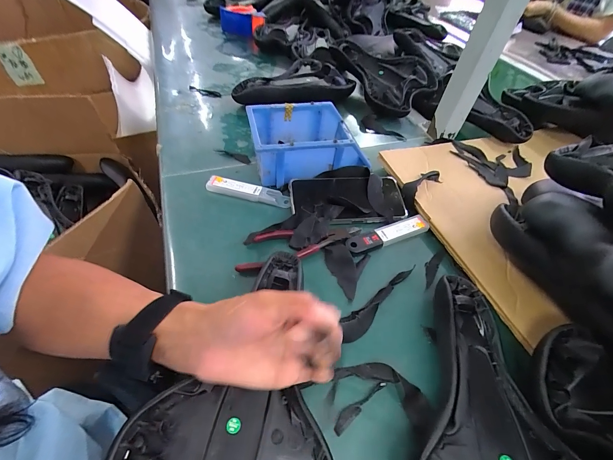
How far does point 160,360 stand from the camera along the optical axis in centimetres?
22.8

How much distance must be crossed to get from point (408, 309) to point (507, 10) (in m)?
0.437

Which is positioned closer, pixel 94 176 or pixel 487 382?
pixel 487 382

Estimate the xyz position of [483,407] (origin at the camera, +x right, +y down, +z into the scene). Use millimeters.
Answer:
(150, 150, 244)

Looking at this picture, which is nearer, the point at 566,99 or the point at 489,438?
the point at 489,438

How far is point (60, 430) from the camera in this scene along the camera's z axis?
28.3 cm

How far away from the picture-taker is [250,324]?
0.213 meters

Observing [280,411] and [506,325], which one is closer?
[280,411]

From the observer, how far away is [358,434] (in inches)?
10.03

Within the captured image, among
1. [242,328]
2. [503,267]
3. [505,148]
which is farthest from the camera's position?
[505,148]

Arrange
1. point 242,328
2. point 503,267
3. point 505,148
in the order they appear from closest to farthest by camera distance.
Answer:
point 242,328 < point 503,267 < point 505,148

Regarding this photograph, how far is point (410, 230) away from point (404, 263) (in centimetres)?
5.6

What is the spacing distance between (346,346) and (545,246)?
234 mm

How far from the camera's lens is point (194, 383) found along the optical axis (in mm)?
232

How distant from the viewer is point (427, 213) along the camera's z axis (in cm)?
42.0

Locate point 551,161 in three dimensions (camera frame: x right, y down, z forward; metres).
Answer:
(0.280, -0.079, 0.330)

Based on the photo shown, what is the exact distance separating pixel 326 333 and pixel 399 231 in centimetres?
24.1

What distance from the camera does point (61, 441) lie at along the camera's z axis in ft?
0.908

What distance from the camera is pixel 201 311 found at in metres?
0.230

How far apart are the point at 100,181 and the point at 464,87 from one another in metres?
0.872

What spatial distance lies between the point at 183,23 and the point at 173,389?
3.896 ft

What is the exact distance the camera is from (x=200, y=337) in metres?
0.215

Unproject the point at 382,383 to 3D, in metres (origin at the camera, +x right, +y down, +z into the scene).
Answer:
(0.074, 0.149, 0.280)
